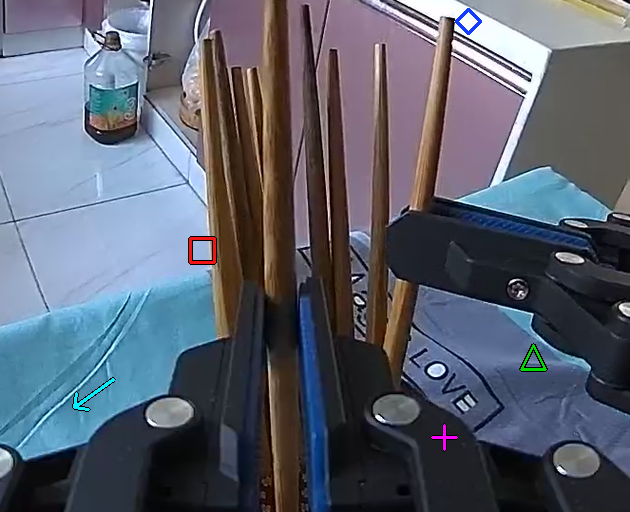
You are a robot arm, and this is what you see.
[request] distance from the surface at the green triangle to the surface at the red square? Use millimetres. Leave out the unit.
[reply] 1108
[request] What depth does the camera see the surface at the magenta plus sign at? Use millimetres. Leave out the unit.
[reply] 78
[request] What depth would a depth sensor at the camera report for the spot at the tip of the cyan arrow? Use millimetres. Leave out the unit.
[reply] 262
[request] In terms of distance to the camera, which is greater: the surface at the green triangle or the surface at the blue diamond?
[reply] surface at the blue diamond
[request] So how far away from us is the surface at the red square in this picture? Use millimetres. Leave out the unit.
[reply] 1377
